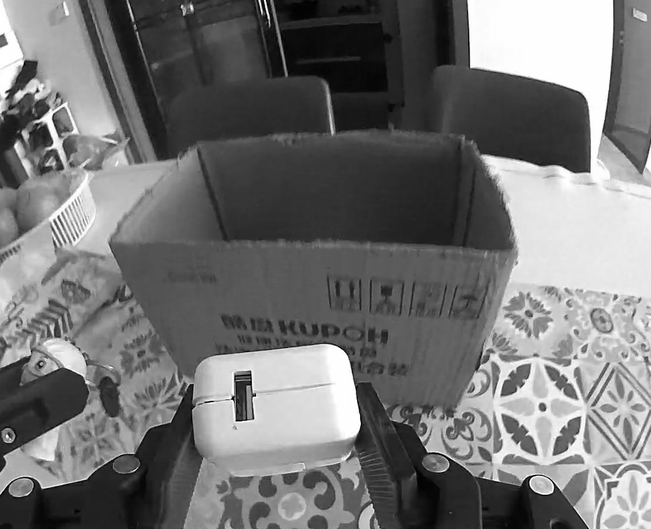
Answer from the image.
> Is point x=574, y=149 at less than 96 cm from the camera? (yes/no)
yes
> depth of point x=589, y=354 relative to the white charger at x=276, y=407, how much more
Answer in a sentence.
I'd say 19.0 cm.
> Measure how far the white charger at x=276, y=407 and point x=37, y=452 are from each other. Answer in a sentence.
My estimate is 10.0 cm.
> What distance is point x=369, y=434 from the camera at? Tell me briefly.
8.6 cm, roughly.
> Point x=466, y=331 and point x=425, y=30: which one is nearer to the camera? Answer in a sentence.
Point x=466, y=331 sits closer.
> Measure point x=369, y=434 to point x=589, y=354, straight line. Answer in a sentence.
That's roughly 30.8 cm.
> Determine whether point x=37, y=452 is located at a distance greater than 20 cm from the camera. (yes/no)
no
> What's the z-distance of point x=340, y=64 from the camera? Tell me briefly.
294.1 cm or so.
